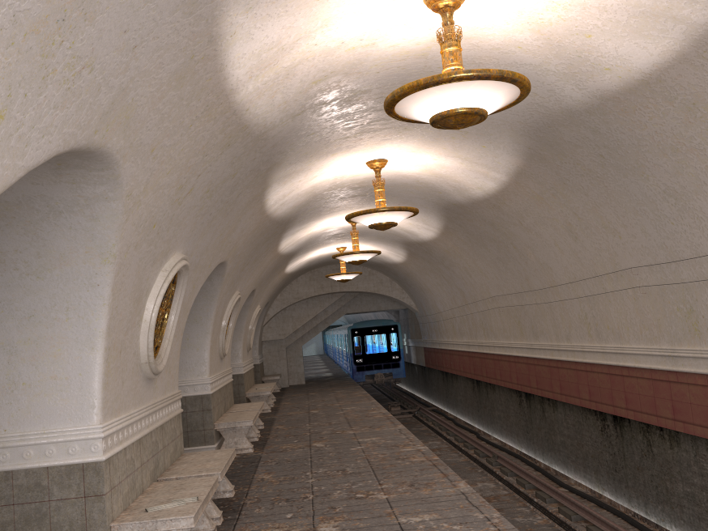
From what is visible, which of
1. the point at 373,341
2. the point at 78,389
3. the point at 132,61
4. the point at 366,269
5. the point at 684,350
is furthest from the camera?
the point at 373,341

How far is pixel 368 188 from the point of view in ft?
38.2

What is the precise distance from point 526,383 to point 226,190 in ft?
27.2

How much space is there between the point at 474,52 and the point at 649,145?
73.4 inches

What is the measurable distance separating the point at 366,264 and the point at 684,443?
51.5ft

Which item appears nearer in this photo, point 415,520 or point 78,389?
point 78,389

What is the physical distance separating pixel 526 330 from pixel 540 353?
29.8 inches

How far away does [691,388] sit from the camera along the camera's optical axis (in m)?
7.71

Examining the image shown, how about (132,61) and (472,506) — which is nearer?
(132,61)

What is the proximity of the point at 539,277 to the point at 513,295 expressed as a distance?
1850 mm

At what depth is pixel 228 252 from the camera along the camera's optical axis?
979cm

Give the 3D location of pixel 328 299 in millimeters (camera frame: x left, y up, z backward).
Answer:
(885, -1192, -24878)

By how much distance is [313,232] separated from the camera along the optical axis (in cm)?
1511

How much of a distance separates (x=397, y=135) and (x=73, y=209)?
473 centimetres

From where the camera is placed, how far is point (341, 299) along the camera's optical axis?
84.2 ft

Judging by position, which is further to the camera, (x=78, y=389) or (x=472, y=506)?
(x=472, y=506)

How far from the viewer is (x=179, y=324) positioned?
8.22 metres

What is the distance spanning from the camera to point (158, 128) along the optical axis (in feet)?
14.7

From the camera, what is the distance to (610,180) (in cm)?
760

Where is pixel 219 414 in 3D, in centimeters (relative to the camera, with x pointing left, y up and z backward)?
(225, -251, -1204)

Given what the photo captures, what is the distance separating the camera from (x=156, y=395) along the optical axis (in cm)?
722

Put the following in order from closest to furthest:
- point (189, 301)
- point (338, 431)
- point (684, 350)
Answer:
point (684, 350) < point (189, 301) < point (338, 431)

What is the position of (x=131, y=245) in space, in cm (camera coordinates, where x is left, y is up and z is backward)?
(164, 15, -528)
